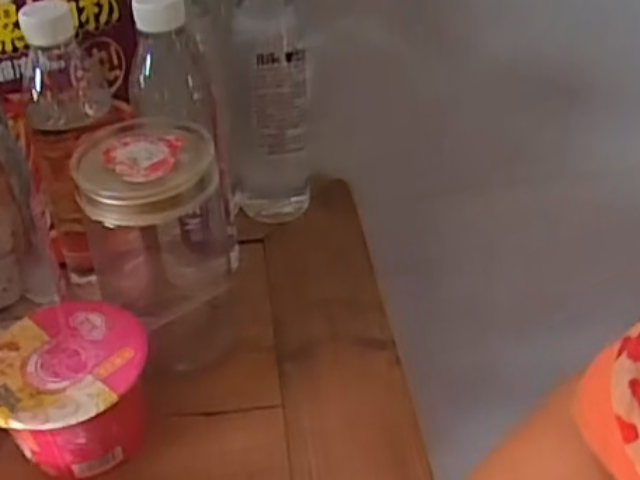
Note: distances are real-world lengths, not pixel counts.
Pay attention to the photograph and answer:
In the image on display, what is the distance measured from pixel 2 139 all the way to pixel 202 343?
19.2 centimetres

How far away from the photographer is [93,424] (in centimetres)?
44.4

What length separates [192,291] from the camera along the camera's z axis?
575 mm

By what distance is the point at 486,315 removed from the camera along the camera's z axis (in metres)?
0.945

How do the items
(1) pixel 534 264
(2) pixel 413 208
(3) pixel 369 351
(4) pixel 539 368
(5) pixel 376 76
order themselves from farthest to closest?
(4) pixel 539 368 → (1) pixel 534 264 → (2) pixel 413 208 → (5) pixel 376 76 → (3) pixel 369 351

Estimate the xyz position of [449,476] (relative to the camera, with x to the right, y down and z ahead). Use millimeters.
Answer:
(159, 291, 1023)

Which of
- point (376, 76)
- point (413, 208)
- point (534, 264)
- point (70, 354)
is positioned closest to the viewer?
point (70, 354)

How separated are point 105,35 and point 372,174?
285 millimetres

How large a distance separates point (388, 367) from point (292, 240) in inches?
5.41

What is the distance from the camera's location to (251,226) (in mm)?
659

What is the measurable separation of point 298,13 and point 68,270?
0.259 m

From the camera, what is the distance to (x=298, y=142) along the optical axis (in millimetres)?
666

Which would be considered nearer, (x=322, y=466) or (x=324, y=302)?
(x=322, y=466)

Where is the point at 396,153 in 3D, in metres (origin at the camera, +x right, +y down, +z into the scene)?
(0.070, -0.080, 0.749)

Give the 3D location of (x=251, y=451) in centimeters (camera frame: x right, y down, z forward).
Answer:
(-4.2, 12.9, 49.9)

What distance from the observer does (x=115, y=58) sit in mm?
582

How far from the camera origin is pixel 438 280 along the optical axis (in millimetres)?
881

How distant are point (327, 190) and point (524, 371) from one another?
17.94 inches

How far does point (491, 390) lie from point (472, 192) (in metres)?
0.305

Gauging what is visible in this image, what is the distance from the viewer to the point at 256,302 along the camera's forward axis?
0.577 metres

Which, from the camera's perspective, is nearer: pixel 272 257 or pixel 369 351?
pixel 369 351

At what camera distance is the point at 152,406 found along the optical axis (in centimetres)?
51.8
